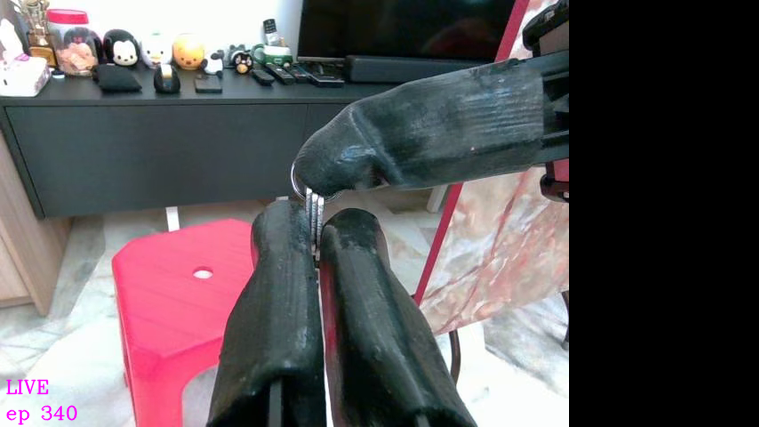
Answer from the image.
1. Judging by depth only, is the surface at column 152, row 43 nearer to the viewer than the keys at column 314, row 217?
No.
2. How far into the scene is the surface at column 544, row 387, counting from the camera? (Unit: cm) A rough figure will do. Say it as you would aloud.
One hundred centimetres.
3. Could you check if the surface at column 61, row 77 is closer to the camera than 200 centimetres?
Yes.
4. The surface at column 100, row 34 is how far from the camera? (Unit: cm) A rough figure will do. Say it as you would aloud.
One hundred sixteen centimetres.
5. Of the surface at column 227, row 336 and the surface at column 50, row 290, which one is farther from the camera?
The surface at column 50, row 290.
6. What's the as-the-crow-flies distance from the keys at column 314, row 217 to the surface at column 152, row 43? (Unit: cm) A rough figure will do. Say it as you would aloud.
One hundred twenty-five centimetres.
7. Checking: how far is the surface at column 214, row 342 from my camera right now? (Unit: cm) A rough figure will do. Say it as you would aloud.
Fifty-one centimetres.
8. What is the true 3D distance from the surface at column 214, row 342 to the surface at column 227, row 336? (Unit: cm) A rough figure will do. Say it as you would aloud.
Forty-eight centimetres.
